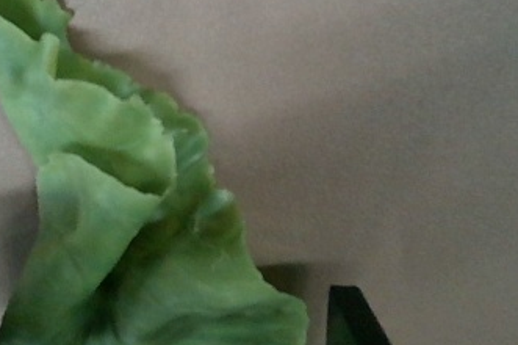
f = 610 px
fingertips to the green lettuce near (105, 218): 4.9 cm
